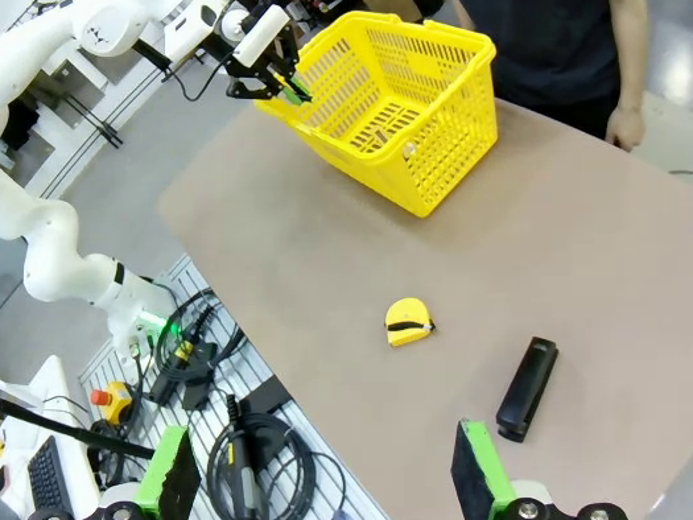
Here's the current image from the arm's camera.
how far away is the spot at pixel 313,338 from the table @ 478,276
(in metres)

0.260 metres

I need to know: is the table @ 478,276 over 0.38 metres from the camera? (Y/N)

Y

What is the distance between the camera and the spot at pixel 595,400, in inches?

19.0 inches

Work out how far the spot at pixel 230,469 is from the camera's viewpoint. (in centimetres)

77.2 centimetres

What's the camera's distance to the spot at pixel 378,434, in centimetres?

58.7 centimetres

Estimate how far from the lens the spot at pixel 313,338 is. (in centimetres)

71.2 centimetres

